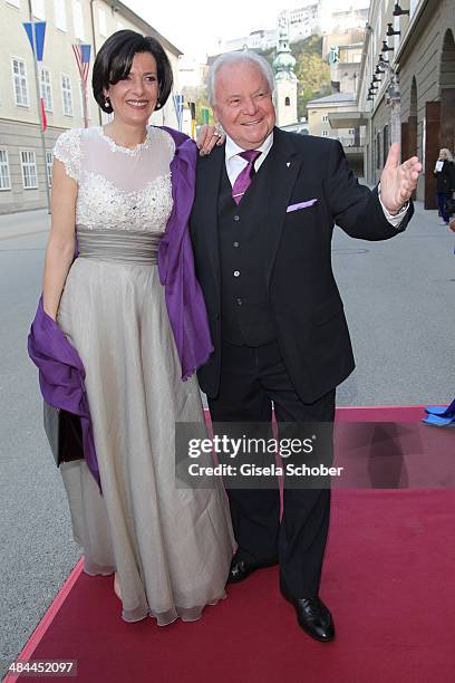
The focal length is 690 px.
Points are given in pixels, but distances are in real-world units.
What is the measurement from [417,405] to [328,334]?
2.60 meters

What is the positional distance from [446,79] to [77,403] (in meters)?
18.3

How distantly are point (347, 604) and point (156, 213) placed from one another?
5.38 ft

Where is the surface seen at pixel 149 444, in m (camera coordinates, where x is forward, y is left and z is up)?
(2.47, 0.28, -0.37)

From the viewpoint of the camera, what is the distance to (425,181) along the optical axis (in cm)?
2030

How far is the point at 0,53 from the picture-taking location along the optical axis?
98.0 feet

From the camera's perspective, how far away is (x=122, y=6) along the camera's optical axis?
1817 inches

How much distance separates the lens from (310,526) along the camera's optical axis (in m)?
2.47

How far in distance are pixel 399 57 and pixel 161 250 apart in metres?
26.3

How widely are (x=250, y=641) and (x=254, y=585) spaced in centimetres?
36

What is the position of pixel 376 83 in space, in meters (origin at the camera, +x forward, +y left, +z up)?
(45.75, -9.88, 17.13)

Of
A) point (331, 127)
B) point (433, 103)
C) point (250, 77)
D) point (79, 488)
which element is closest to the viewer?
point (250, 77)

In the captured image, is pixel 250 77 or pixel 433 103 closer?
pixel 250 77

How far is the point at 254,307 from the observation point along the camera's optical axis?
2412 millimetres

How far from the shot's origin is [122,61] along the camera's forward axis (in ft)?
7.54

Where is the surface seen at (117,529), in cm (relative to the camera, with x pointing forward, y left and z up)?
(253, 40, -69)

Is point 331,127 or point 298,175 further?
point 331,127

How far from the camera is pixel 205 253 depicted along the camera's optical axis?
7.93ft

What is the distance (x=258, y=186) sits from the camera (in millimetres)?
2348

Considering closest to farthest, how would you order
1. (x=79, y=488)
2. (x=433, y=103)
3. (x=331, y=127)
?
(x=79, y=488), (x=433, y=103), (x=331, y=127)

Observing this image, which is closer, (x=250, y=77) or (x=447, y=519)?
(x=250, y=77)

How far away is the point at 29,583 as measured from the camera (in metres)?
2.94

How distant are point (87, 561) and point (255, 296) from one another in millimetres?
1369
